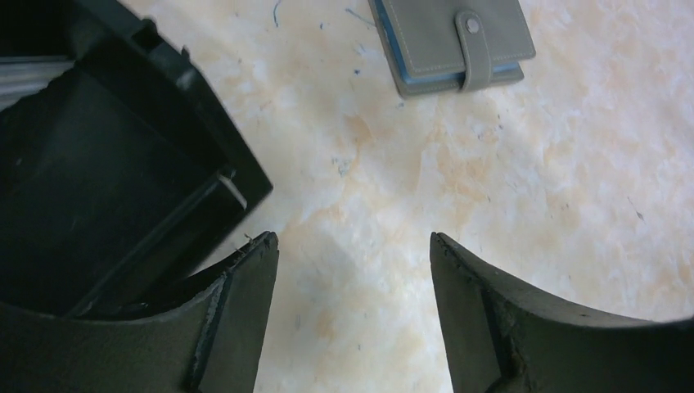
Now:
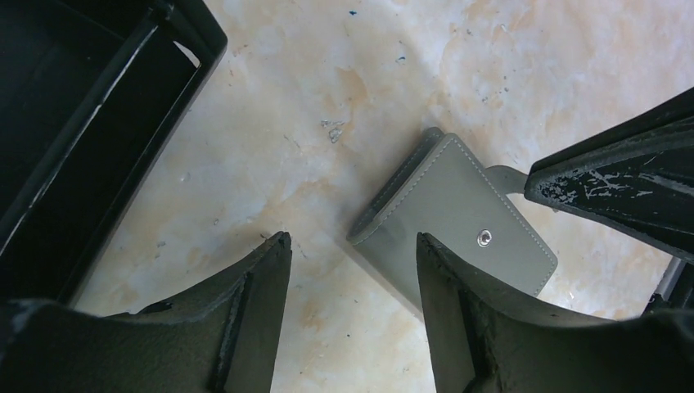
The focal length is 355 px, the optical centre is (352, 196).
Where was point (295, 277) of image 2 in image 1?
[310, 291]
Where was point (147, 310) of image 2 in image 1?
on the gripper
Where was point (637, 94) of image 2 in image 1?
[639, 126]
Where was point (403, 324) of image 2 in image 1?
[413, 341]
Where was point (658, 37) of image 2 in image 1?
[654, 74]
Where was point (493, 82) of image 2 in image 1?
[487, 121]
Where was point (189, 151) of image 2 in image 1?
hidden
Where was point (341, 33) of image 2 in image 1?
[348, 88]
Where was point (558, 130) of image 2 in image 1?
[557, 161]
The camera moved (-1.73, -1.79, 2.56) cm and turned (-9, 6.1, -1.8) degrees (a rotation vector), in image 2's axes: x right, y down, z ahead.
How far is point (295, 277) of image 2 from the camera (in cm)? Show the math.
In image 1: (310, 291)
Lens distortion: small
Without the rotation = (310, 291) rotated by (9, -6.1, 1.8) degrees = (271, 232)
Parallax in y = 232 - 277 = -45 px
Pixels from centre = 232 - 196 = 36 px
Depth = (focal length * move down - pixels from centre * move ahead) / parallax = (355 * (-1.79) - 36 * 2.56) / (-45) = (-635.45 - 92.16) / (-45) = -727.61 / (-45) = 16.2 cm
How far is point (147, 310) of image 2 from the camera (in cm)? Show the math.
In image 1: it moves with the camera, so can't triangulate
Depth by eye ~ 7.2 cm
